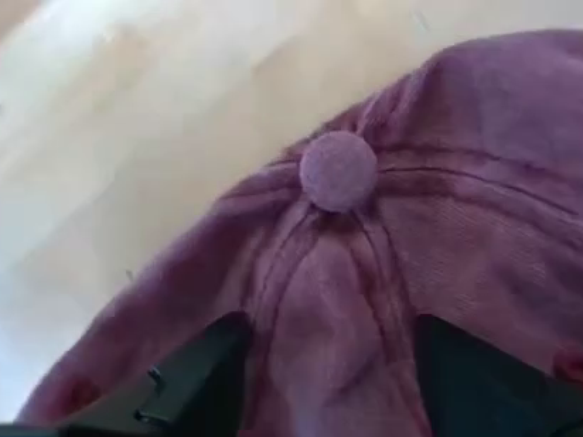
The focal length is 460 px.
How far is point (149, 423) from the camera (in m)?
0.057
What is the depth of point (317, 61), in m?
0.123
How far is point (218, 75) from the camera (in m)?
0.125
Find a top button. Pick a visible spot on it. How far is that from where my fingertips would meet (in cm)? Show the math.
Where the fingertips would meet: at (341, 339), depth: about 11.0 cm
Top button: at (337, 170), depth: about 10.3 cm
Ahead = object depth - fingertip depth = 10.3 - 11.0 = -0.7 cm
Right of the fingertips: about -0.2 cm
Down from the fingertips: about -3.9 cm
Distance = sqrt(ahead^2 + right^2 + down^2) = sqrt((-0.7)^2 + (-0.2)^2 + (-3.9)^2) = 4.0 cm
